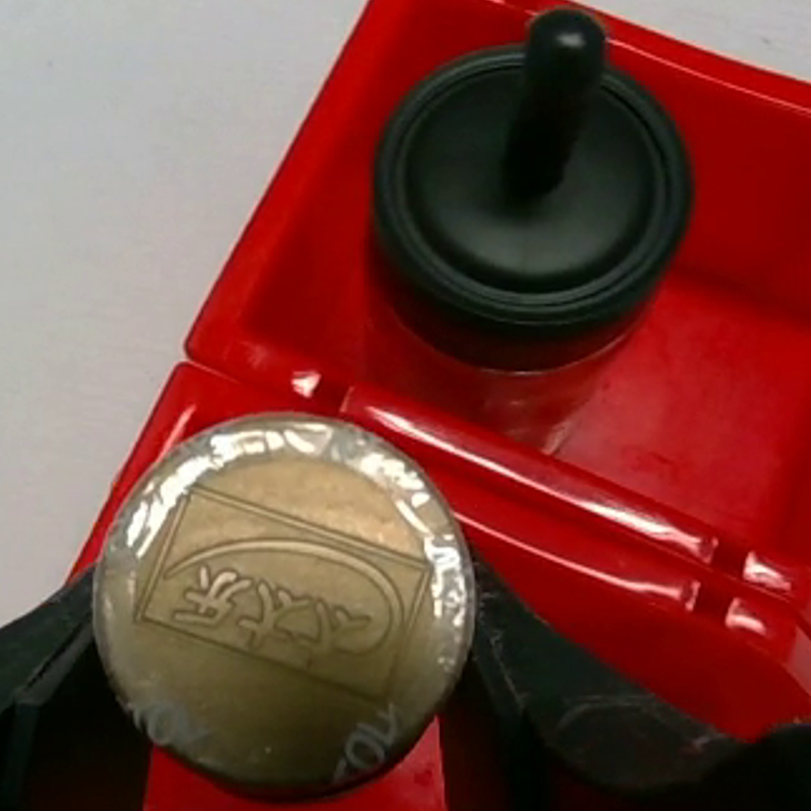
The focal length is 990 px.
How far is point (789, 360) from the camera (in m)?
0.289
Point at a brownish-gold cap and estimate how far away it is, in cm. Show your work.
Position in the image: (284, 591)
Opposite edges: (126, 500), (441, 702)
Size in pixels = √((441 - 126)² + (702 - 500)²) = 374 px
Actual size ≈ 3.5 cm
Distance from the camera = focal length · actual size / size in pixels = 990 · 3.5 / 374 = 9.3 cm
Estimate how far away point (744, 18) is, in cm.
32.3
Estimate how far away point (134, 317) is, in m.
0.303
